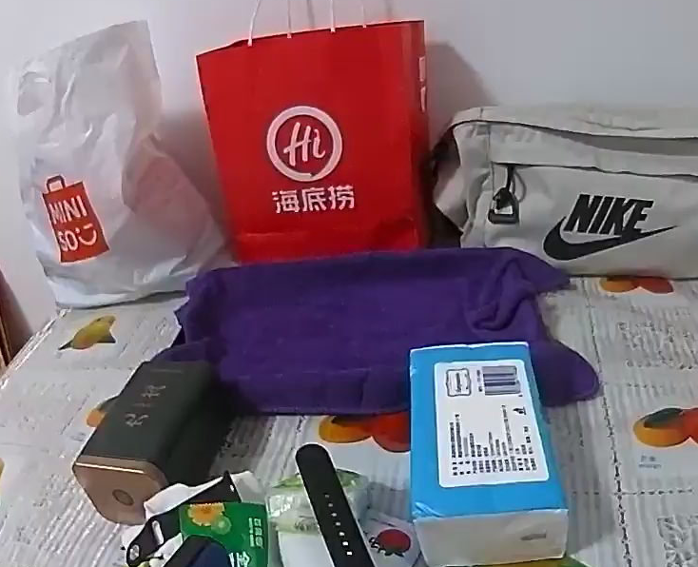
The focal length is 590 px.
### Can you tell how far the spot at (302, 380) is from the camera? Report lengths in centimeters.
Around 46.1 cm.

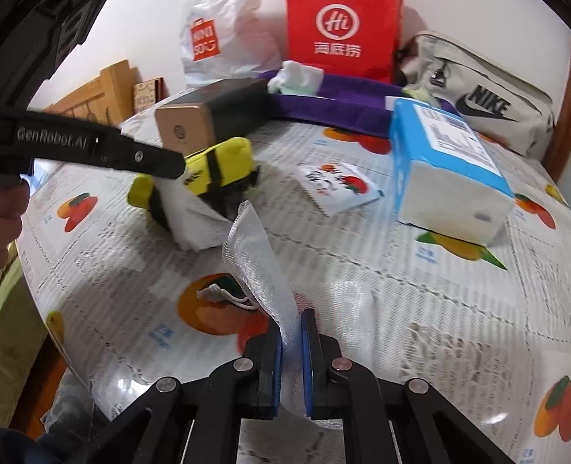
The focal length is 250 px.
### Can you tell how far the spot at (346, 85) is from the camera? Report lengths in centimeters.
Around 41.2 cm.

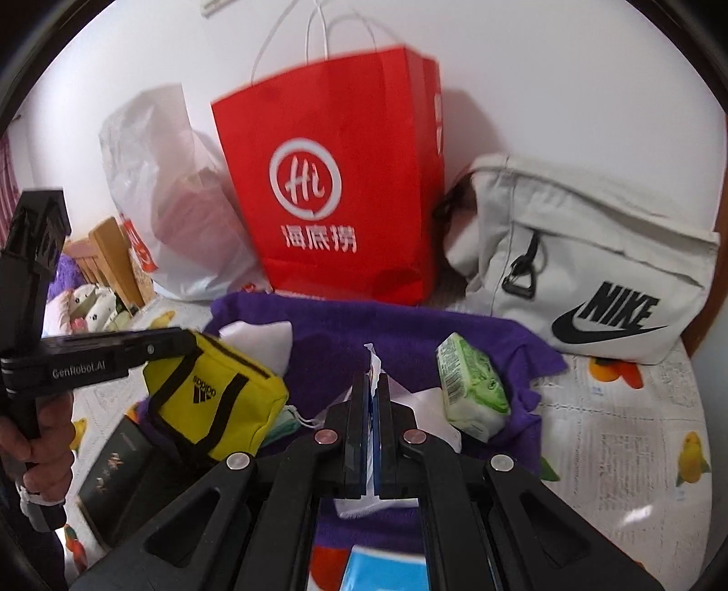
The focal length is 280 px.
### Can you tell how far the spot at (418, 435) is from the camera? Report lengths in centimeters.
Around 7.7 cm.

